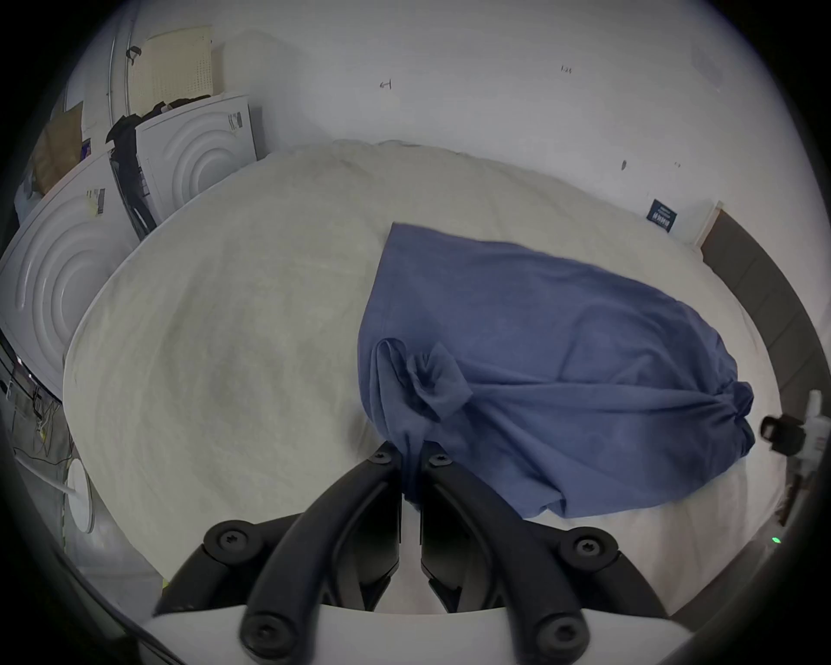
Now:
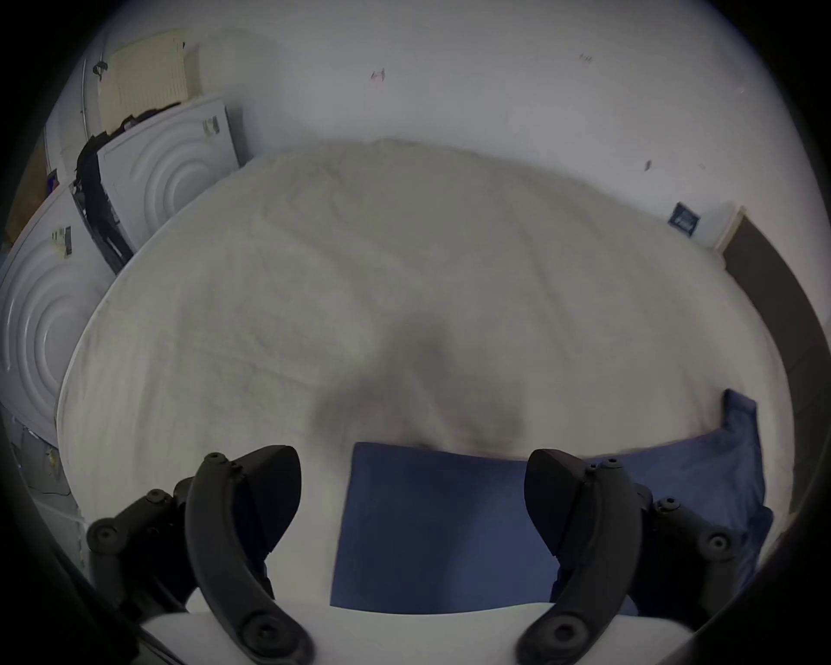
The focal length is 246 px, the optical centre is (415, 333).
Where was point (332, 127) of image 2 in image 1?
[343, 129]
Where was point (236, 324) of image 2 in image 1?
[276, 241]
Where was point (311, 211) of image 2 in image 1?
[332, 185]
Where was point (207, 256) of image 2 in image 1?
[246, 210]
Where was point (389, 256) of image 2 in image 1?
[390, 208]
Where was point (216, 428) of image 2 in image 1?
[255, 294]
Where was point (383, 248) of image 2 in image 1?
[386, 204]
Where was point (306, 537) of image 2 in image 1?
[313, 350]
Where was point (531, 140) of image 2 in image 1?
[516, 144]
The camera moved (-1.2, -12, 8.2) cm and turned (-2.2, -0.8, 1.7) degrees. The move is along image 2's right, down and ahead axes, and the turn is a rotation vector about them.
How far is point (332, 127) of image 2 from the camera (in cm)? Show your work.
In image 1: (343, 129)
Lens distortion: too large to triangulate
Estimated depth ~ 66.9 cm
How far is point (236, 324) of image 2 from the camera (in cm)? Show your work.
In image 1: (276, 241)
Lens distortion: too large to triangulate
Estimated depth ~ 19.8 cm
